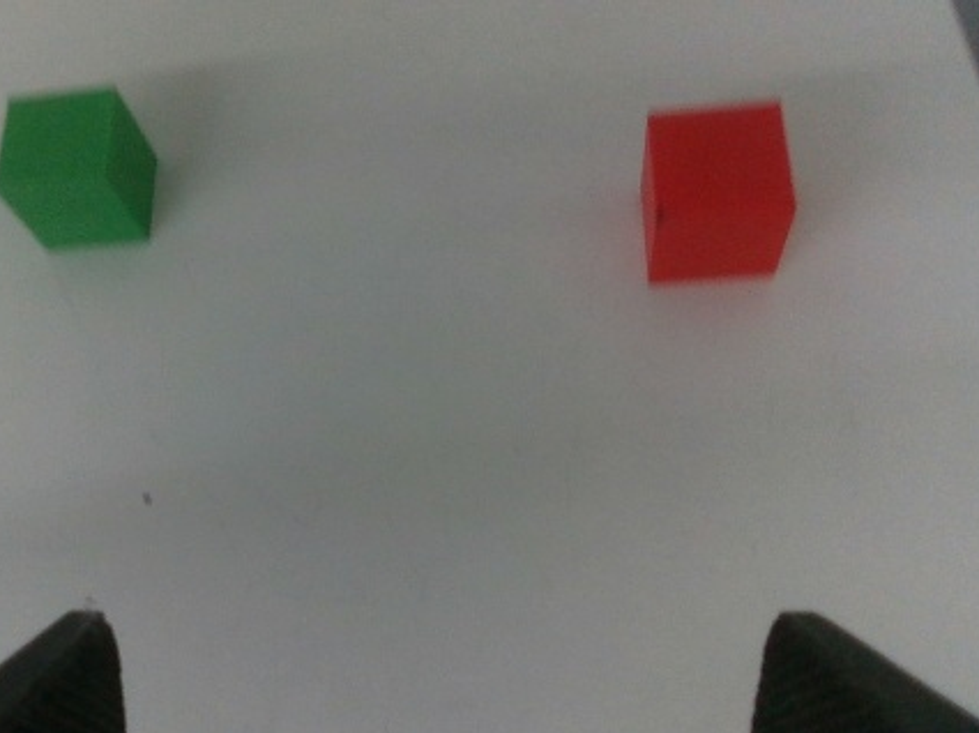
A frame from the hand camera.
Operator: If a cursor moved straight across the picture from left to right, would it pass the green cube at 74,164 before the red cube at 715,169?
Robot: yes
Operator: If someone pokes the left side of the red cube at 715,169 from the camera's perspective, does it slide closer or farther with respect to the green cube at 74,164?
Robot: farther
